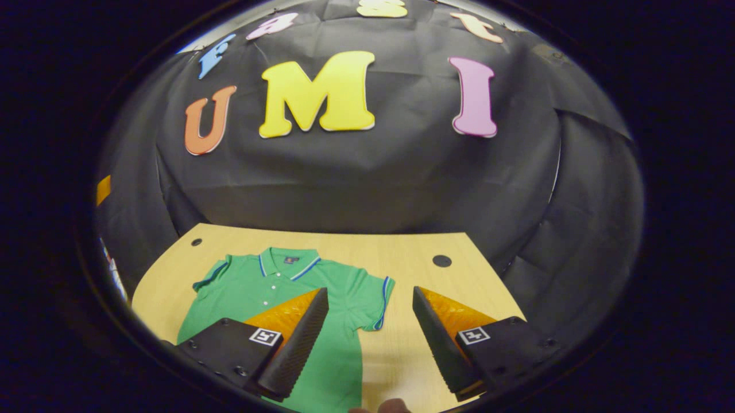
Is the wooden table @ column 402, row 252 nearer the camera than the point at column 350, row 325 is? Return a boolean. False
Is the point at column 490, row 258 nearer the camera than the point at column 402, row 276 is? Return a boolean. False
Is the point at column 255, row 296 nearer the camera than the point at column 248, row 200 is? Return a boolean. True
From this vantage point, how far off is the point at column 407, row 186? I'd estimate 20.3 inches.
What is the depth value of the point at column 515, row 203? Roughly 19.6 inches.
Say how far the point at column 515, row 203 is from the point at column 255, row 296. The distance is about 33.0 inches.
